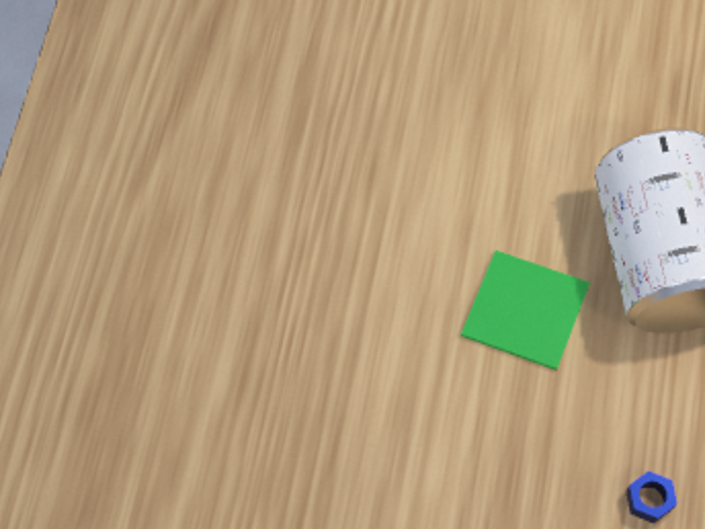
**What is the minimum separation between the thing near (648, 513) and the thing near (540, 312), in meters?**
0.086

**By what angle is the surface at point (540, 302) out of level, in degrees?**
0

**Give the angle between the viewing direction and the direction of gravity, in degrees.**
26

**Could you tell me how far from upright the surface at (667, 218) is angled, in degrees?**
73

